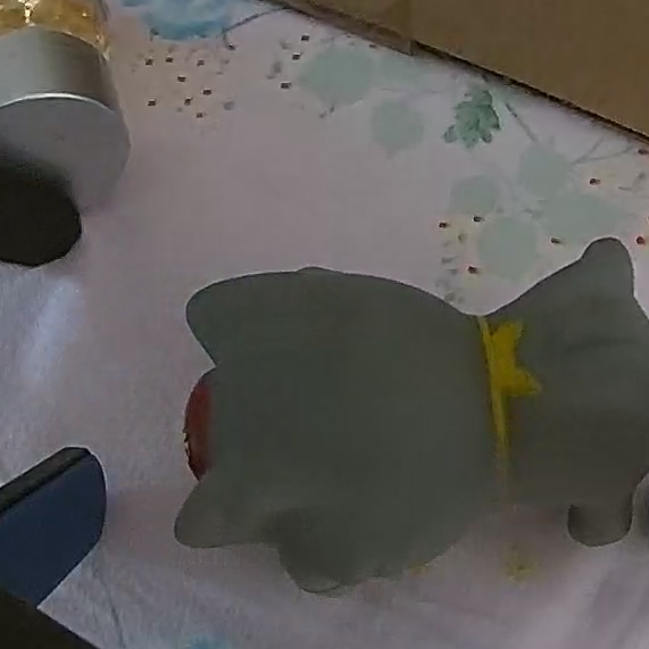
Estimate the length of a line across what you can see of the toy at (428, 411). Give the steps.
Real size ≈ 4.0 cm
Edge pixels: (416, 288), (442, 554)
Size in the image = √((442 − 416)² + (554 − 288)²) = 267 px
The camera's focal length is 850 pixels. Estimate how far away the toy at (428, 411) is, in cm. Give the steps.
Depth = focal length × real size ÷ size in the image = 850 × 4.0 ÷ 267 = 12.7 cm
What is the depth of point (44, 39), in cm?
15.2
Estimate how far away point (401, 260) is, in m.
0.174
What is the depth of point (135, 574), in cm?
14.1
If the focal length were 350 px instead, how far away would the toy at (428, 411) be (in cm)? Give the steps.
Depth = focal length × real size ÷ size in the image = 350 × 4.0 ÷ 267 = 5.2 cm
